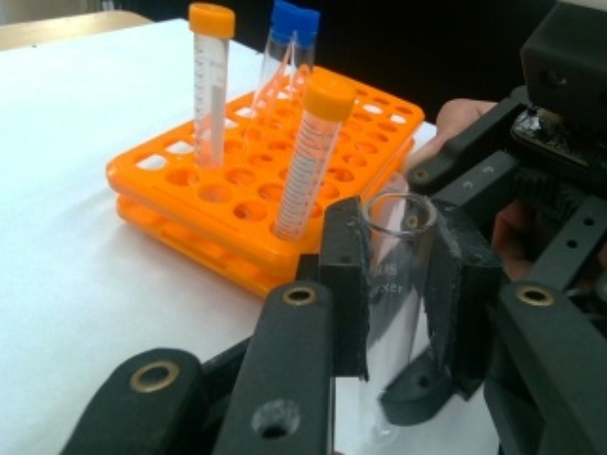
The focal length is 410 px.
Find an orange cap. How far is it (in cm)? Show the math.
Position in the image: (327, 99)
Edge pixels: (306, 88), (353, 104)
Apparent size = √((353 − 306)² + (104 − 88)²) = 50 px
True size ≈ 1.9 cm
Depth = focal length × true size ÷ apparent size = 410 × 1.9 ÷ 50 = 15.6 cm
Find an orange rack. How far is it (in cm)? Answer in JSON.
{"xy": [205, 209], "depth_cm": 21.0}
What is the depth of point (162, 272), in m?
0.236
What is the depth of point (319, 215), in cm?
23.6
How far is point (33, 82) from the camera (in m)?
0.348
